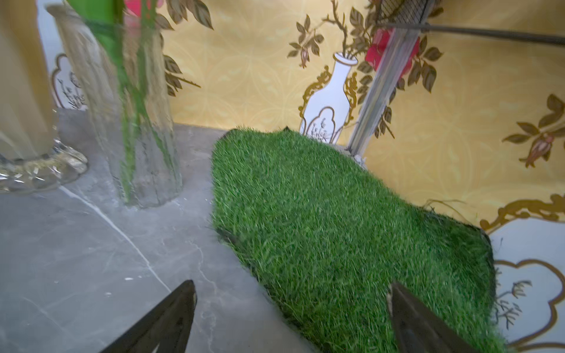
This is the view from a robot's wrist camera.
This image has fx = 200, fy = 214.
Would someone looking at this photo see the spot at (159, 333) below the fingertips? yes
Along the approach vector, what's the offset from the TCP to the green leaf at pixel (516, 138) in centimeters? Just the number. 20.1
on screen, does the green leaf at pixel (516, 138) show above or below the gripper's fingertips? above
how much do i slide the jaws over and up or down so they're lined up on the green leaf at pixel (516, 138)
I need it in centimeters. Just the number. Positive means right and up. (30.6, 1.2)
